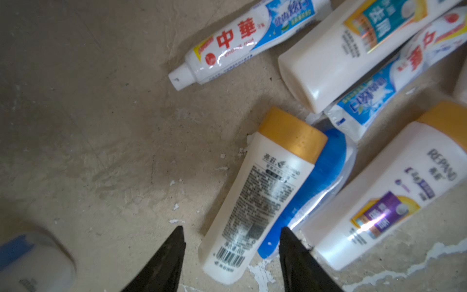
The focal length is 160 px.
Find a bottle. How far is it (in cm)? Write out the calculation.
Location: (286, 147)
Endpoints: (213, 278), (301, 120)
Size in pixels = sqrt((301 - 213)^2 + (278 - 120)^2) = 181 px
Actual size ≈ 11.7 cm
Distance = focal length * actual size / size in pixels = 160 * 11.7 / 181 = 10.3 cm
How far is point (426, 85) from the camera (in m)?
0.11
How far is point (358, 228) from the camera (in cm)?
10.4
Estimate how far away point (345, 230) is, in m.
0.11
